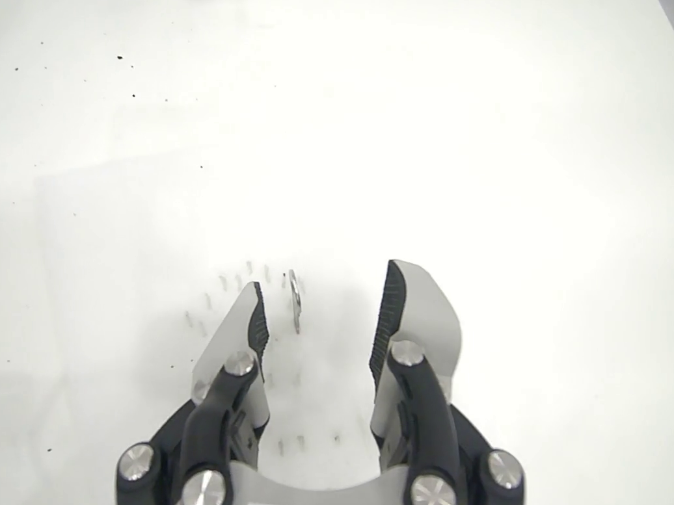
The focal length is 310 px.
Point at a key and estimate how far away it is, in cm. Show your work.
Pixel: (297, 301)
Edge pixels: (292, 269), (299, 332)
Size in the image = sqrt((299 - 292)**2 + (332 - 269)**2) = 63 px
Physical size ~ 3.0 cm
Depth = focal length * physical size / size in the image = 310 * 3.0 / 63 = 14.8 cm
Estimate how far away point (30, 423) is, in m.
0.13
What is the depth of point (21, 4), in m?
0.16
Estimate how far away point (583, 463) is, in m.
0.16
